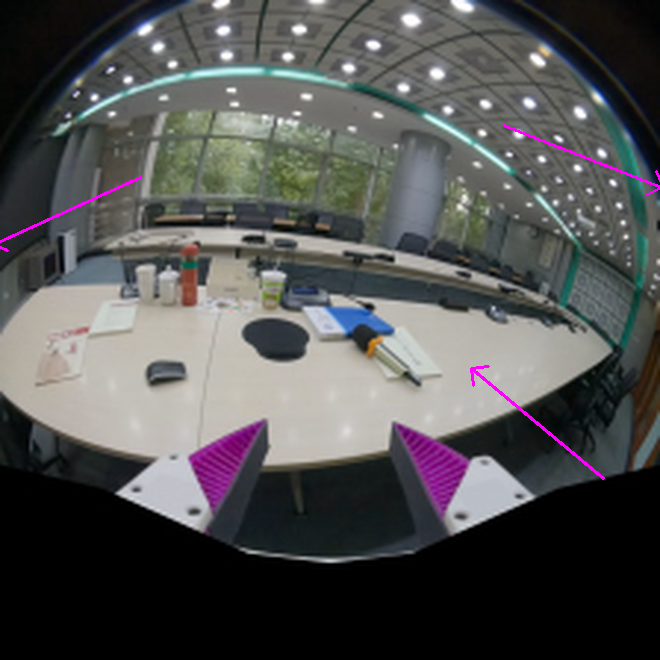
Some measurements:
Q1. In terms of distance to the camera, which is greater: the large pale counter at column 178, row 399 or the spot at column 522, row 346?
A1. the spot at column 522, row 346

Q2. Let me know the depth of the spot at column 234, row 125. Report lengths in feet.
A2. 12 ft

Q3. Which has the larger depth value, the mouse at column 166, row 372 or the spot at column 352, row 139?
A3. the spot at column 352, row 139

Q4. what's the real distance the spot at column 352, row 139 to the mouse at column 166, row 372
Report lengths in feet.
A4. 20 ft

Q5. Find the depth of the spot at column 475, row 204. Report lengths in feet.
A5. 21 ft

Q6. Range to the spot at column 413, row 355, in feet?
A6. 3 ft

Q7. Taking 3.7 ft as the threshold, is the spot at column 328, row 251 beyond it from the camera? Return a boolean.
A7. true

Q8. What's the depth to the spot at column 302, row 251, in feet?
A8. 7 ft

